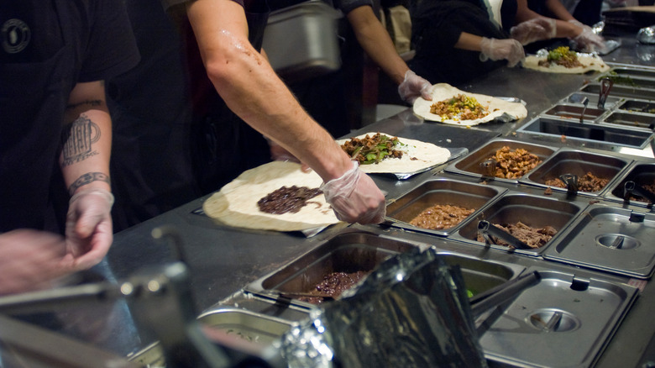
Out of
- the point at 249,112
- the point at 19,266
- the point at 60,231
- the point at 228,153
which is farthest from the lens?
the point at 228,153

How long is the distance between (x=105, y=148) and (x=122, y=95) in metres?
0.33

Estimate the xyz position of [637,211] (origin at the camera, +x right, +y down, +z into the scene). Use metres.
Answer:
(1.01, 0.09, 1.80)

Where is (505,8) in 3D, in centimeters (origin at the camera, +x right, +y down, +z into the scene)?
(141, -139, 437)

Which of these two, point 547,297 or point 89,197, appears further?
point 89,197

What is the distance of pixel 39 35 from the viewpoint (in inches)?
74.4

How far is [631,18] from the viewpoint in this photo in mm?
5633

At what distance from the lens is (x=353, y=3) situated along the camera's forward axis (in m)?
3.59

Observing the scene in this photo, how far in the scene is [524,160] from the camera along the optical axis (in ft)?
7.56

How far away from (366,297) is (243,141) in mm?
2001

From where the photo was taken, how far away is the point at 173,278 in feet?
1.86

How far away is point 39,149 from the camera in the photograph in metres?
1.93

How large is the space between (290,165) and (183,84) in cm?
60

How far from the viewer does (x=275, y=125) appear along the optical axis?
1.65 metres

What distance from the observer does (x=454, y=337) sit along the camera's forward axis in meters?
0.93

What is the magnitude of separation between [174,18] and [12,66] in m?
0.69

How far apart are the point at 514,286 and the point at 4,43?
1736mm

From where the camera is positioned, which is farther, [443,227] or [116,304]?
[443,227]

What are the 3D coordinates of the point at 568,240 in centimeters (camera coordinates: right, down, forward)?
(72, 17, 163)

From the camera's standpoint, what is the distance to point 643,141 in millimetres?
2570

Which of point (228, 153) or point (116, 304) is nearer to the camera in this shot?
point (116, 304)

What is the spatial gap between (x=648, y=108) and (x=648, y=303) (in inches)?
86.5

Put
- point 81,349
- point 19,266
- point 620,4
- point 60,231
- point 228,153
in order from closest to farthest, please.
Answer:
point 81,349, point 19,266, point 60,231, point 228,153, point 620,4
